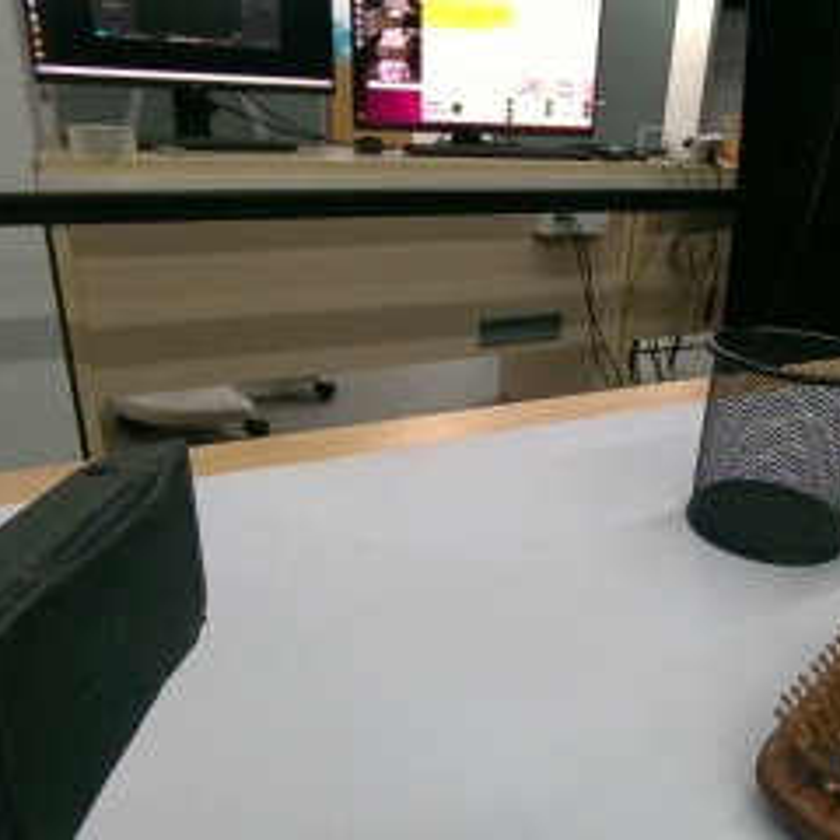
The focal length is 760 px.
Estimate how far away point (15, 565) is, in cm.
6.3
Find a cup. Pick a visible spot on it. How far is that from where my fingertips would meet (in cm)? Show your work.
Where the fingertips would meet: at (545, 470), depth ≈ 11.4 cm
Cup: at (803, 379), depth ≈ 33.6 cm
Forward = object depth - fingertip depth = 33.6 - 11.4 = 22.2 cm
Right of the fingertips ≈ 13.3 cm
Down from the fingertips ≈ -2.5 cm
Distance = √(forward² + right² + down²) = √(22.2² + 13.3² + (-2.5)²) = 26.0 cm
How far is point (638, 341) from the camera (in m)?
1.867
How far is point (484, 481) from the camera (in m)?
0.451
